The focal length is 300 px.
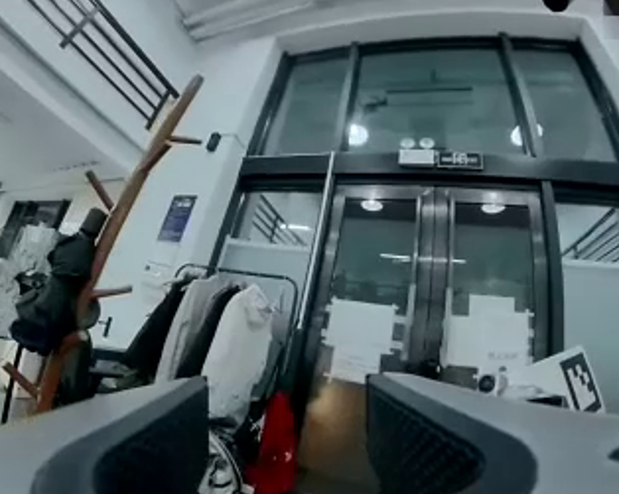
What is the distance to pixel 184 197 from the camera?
7.987ft

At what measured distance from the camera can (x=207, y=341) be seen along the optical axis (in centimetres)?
157.2

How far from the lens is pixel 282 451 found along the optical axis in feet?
4.59

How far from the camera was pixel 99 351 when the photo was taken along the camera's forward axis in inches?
67.29

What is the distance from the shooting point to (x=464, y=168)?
2025 millimetres

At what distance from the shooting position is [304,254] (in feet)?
7.51

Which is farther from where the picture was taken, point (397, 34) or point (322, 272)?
point (397, 34)

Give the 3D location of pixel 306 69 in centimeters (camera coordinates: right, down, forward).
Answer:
(-1.0, -215.2, 327.5)

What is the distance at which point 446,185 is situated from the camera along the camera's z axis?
2.10 meters

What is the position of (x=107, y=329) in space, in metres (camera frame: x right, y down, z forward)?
(-1.673, 0.710, 2.126)

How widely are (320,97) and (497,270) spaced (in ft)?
7.93

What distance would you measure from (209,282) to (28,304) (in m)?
1.49

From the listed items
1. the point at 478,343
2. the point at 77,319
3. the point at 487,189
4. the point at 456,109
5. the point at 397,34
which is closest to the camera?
the point at 77,319

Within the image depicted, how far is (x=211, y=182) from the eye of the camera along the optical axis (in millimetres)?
2403

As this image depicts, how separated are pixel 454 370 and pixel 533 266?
2.804 ft

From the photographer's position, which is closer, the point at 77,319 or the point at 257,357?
the point at 77,319

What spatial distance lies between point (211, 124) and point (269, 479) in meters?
2.91

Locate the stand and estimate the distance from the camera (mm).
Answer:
[107, 235], 495 mm
